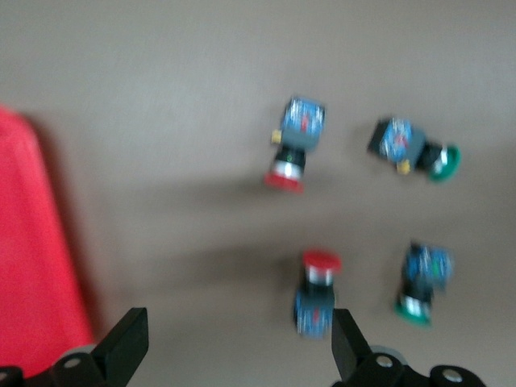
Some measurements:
[INFO] forward gap from the gripper tips along the gripper's axis to the red buttons seen at x=294, y=145: 0.116 m
[INFO] fingertips → the red tray seen at x=32, y=258: 0.230 m
[INFO] offset from gripper axis to the red buttons seen at x=294, y=145: 0.040 m to the right, then 0.097 m up
